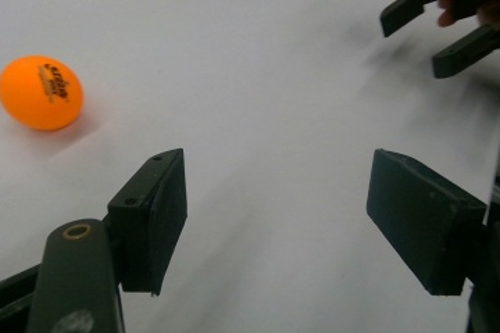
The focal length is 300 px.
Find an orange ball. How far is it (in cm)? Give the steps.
Location: (39, 86)
Opposite edges: (40, 56), (40, 129)
Apparent size = 129 - 56 = 73 px
True size ≈ 3.9 cm
Distance = focal length × true size / apparent size = 300 × 3.9 / 73 = 16.0 cm
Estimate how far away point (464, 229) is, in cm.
7.1
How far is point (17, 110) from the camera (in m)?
0.154
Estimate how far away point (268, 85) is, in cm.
24.2
